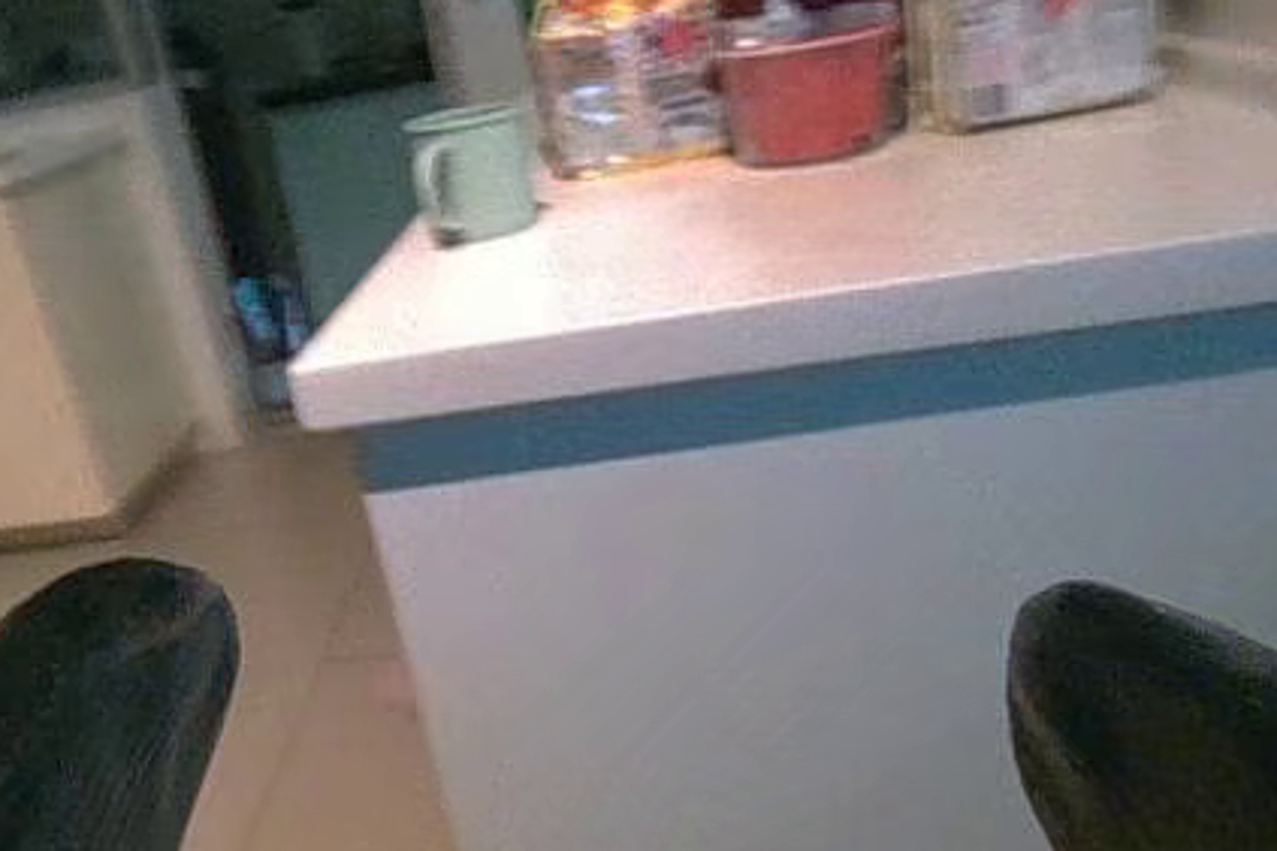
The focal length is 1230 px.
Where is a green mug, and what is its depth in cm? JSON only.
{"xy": [469, 149], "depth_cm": 74.8}
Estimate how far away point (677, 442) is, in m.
0.575
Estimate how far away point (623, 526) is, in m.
0.598
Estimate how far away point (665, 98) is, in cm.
89.0
